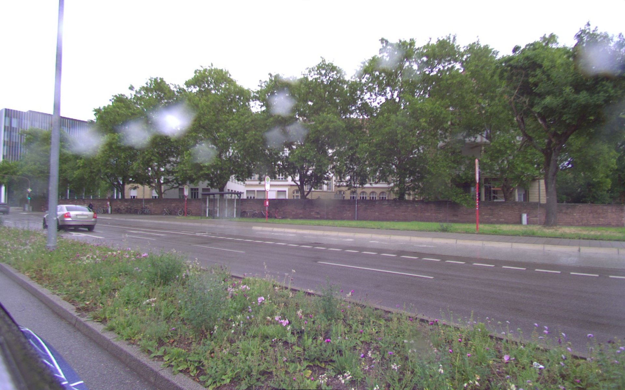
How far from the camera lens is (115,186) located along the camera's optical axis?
48.9m

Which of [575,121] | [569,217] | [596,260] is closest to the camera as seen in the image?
[596,260]

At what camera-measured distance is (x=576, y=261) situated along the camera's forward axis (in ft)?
30.6

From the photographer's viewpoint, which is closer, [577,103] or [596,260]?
[596,260]

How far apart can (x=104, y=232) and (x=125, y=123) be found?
86.6ft

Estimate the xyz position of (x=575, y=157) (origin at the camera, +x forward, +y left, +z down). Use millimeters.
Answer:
(30461, -25071, -3313)

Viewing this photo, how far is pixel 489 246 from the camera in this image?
42.1ft

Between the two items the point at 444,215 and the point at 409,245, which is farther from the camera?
the point at 444,215

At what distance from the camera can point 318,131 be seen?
106 feet

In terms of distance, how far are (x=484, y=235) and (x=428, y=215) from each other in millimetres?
19934

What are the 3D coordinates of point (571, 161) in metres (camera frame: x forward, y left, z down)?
(31.47, -25.58, -3.03)

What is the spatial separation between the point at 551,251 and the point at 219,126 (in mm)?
33896

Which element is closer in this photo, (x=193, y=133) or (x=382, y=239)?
(x=382, y=239)

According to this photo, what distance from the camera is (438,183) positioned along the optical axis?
31.0 meters

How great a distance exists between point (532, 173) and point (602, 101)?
51.6 ft

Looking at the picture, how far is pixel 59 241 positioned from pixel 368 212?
2948cm

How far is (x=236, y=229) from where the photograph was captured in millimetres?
22645

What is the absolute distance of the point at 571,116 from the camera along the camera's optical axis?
15485 mm

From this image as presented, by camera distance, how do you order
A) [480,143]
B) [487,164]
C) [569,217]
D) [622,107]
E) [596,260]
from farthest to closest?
[480,143], [569,217], [487,164], [622,107], [596,260]

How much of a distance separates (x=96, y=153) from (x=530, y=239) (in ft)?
156

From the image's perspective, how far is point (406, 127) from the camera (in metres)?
30.1

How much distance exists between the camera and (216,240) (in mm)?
15485

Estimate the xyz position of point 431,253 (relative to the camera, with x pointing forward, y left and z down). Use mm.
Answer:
(11557, -4419, 2052)
